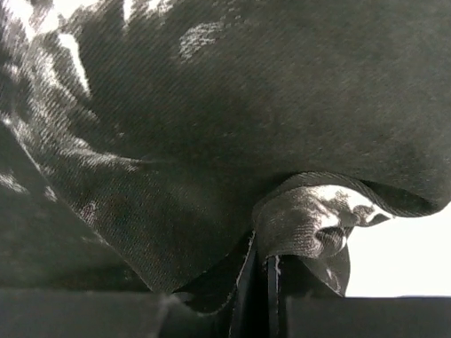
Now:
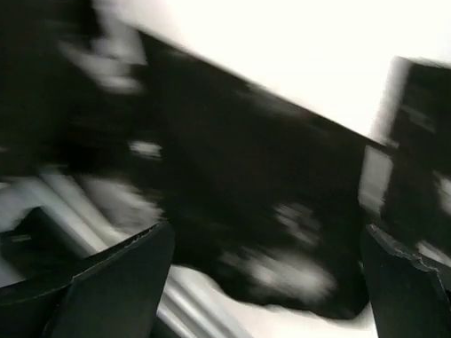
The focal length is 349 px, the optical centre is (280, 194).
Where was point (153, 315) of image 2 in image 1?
on the gripper
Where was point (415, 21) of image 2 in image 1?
out of view
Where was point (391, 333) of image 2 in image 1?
on the gripper
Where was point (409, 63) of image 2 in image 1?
out of view
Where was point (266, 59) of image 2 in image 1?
out of view
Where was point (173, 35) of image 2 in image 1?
out of view
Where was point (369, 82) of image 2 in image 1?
out of view
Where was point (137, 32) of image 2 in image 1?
out of view
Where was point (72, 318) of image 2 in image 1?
on the gripper
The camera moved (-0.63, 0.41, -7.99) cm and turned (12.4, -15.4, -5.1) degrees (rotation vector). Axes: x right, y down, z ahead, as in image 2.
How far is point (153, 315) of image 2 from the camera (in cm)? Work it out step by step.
In image 1: it moves with the camera, so can't triangulate
Depth by eye ≈ 12.8 cm
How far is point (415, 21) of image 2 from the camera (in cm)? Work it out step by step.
In image 1: out of view, so can't triangulate
Depth by eye ≈ 22.3 cm
